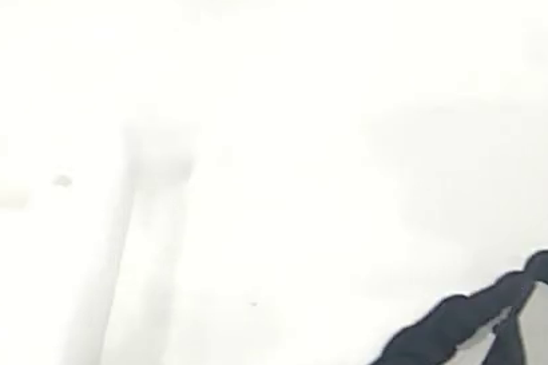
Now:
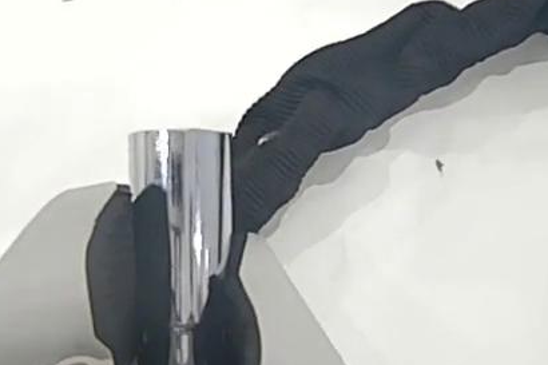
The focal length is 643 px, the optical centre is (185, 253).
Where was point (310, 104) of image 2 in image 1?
out of view
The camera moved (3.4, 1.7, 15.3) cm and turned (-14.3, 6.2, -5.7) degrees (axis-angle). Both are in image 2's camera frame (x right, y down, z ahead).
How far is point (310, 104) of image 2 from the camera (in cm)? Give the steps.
In image 1: out of view, so can't triangulate
Estimated depth ~ 14.5 cm
